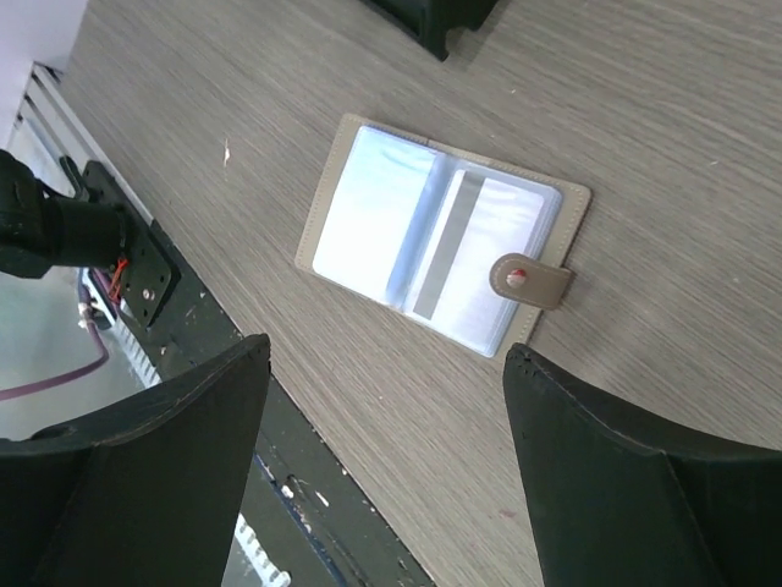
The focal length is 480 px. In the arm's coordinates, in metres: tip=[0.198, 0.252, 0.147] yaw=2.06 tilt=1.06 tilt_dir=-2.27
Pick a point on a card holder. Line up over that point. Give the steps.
Card holder: at (455, 237)
Going straight down, the gripper lands at: (519, 340)
Gap right in the picture ≈ -0.031 m
Gap up in the picture ≈ 0.056 m
Picture right, in the arm's axes = (cos(yaw), sin(yaw)) = (cos(2.06), sin(2.06)) = (-0.470, 0.883)
Picture up, in the arm's axes = (-sin(yaw), cos(yaw)) = (-0.883, -0.470)
Move = gap right × picture right + gap up × picture up = -0.031 × (-0.470, 0.883) + 0.056 × (-0.883, -0.470) = (-0.035, -0.054) m
Goal = tip + move = (0.198, 0.252) + (-0.035, -0.054) = (0.163, 0.198) m
Distance to move = √((-0.035)² + (-0.054)²) = 0.064 m
Lined up already (within 0.02 m)? 0.064 ≥ 0.02, so no
